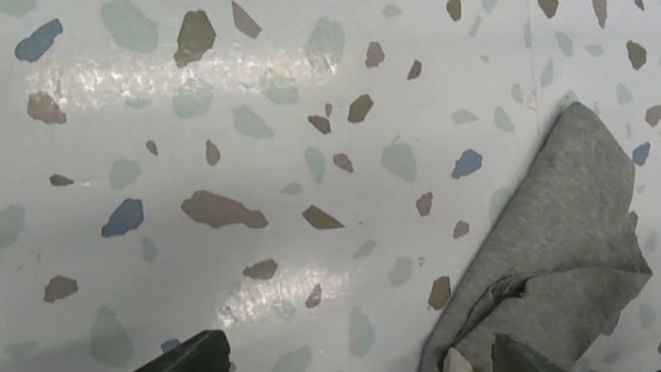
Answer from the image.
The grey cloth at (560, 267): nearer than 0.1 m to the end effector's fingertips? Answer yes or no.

No.

